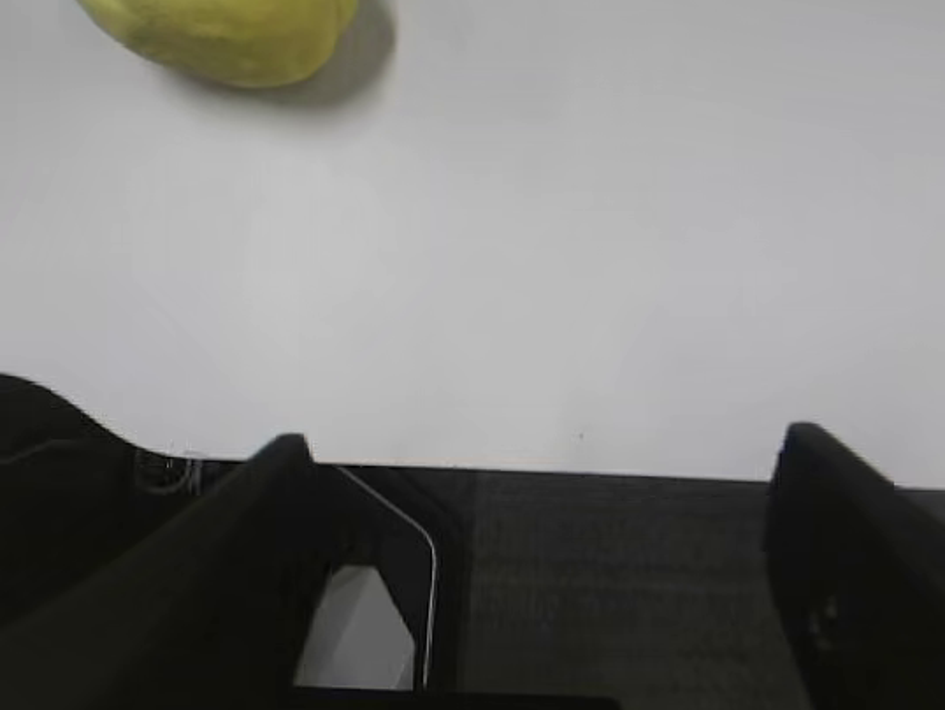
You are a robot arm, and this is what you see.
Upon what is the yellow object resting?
The white surface
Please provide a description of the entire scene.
A plain white surface fills most of the view, with a rounded yellow object partly visible at the upper left. Below the edge of the surface is a dark area containing black items and a pale angular shape. Two dark gripper fingers extend into the view from the lower left and lower right.
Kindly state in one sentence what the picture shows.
The picture shows a white surface with a yellow, fruit-like object at its upper left, seen from above between two dark gripper fingers.
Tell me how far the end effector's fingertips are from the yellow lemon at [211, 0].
20.4 cm
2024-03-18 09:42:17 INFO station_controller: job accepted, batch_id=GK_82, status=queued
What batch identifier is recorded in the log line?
GK_82
